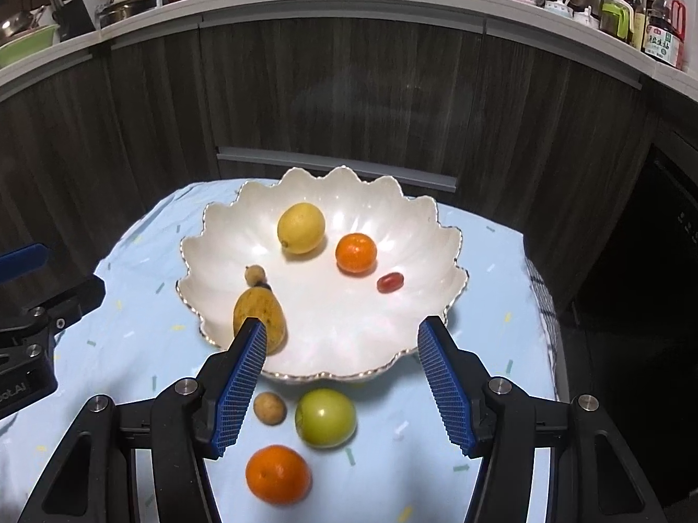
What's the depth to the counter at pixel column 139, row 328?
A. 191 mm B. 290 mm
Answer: B. 290 mm
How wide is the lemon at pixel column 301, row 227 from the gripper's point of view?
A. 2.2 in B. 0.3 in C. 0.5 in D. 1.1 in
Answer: A. 2.2 in
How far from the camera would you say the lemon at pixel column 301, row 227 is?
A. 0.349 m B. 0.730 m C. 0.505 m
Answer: A. 0.349 m
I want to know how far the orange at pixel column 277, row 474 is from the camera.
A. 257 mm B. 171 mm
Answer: B. 171 mm
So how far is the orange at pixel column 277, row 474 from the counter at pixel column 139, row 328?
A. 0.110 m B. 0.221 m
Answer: B. 0.221 m
